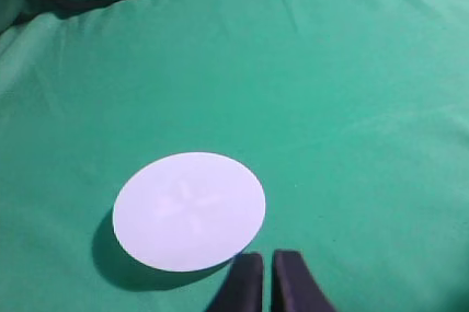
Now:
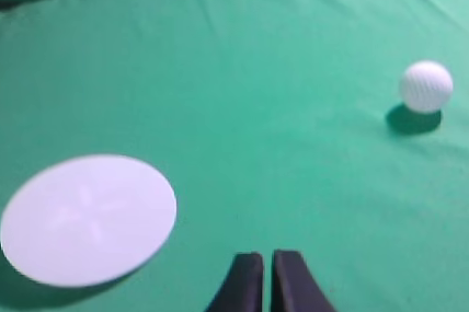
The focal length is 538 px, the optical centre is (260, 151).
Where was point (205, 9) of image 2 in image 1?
[289, 8]
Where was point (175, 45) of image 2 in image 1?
[261, 44]
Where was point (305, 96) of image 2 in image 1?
[387, 99]
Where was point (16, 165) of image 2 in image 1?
[122, 157]
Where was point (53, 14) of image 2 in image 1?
[146, 12]
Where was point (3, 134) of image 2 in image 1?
[108, 127]
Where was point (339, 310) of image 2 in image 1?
[420, 310]
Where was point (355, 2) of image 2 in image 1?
[439, 2]
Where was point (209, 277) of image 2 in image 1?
hidden
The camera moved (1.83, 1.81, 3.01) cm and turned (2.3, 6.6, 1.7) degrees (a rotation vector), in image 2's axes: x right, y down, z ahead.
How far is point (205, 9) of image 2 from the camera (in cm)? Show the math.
Match in image 1: (289, 8)
Lens distortion: small
With the camera's turn undone = (289, 8) rotated by (-2.3, -6.6, -1.7) degrees = (223, 31)
Shift in y = 31 - 9 = 22 px
Pixels from centre = 31 - 151 = -120 px
Depth = (focal length * move down - pixels from centre * move ahead) / shift = (538 * 1.81 - (-120) * 3.01) / 22 = (973.78 - (-361.2)) / 22 = 1334.98 / 22 = 60.7 cm
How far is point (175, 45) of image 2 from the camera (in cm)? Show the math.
Match in image 1: (261, 44)
Lens distortion: small
With the camera's turn undone = (261, 44) rotated by (-2.3, -6.6, -1.7) degrees = (196, 67)
Shift in y = 67 - 45 = 22 px
Pixels from centre = 67 - 151 = -84 px
Depth = (focal length * move down - pixels from centre * move ahead) / shift = (538 * 1.81 - (-84) * 3.01) / 22 = (973.78 - (-252.84)) / 22 = 1226.62 / 22 = 55.8 cm
